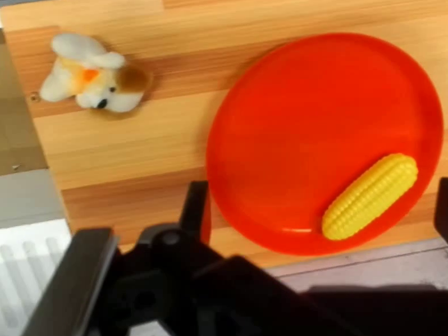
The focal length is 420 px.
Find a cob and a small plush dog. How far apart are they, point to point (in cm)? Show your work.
Cob: pixel (368, 197), depth ≈ 34.0 cm
Small plush dog: pixel (97, 77), depth ≈ 26.5 cm
Difference in the image plane ≈ 21.1 cm
Depth difference = 34.0 − 26.5 = 7.5 cm
Straight-line distance = √(difference in the image plane² + depth difference²) = √(21.1² + 7.5²) = 22.4 cm
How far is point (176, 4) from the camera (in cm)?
28.6
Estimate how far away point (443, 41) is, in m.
0.33
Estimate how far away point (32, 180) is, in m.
0.39
